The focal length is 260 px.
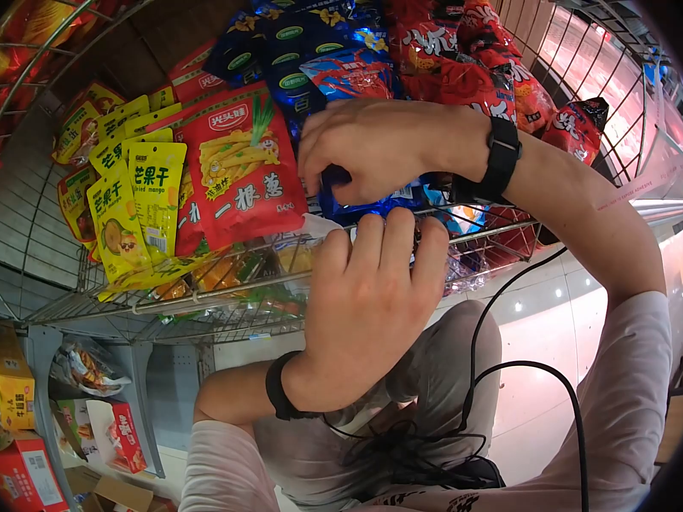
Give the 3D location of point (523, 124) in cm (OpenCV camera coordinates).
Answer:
(24.4, -17.3, 25.2)

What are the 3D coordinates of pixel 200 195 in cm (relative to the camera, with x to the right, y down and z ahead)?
(-17.9, -7.9, 29.6)

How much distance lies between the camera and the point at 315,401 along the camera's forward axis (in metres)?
0.18

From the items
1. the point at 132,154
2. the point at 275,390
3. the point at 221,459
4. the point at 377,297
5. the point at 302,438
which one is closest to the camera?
the point at 377,297

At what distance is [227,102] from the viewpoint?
299 mm

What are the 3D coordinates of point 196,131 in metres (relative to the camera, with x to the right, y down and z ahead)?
(-0.197, -0.174, 0.292)

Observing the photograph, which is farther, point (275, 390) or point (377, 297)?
point (275, 390)

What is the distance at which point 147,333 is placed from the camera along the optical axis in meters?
0.48

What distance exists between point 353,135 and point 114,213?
0.37 m

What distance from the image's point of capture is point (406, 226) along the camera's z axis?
6.61 inches

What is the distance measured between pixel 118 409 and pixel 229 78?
77.0 centimetres

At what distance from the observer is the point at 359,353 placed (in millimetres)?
165

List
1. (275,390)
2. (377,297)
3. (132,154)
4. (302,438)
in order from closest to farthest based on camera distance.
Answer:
(377,297)
(275,390)
(132,154)
(302,438)

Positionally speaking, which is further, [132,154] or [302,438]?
[302,438]

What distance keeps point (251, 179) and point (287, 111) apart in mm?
99

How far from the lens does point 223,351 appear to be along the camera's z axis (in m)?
0.92

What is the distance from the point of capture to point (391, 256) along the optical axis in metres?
0.17

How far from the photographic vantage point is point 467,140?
0.16 m

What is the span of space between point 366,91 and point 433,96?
0.08 metres

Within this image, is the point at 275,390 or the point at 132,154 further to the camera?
the point at 132,154

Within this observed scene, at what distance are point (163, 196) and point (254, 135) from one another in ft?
0.49

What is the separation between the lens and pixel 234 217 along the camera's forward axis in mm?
289

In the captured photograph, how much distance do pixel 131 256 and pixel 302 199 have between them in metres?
0.27
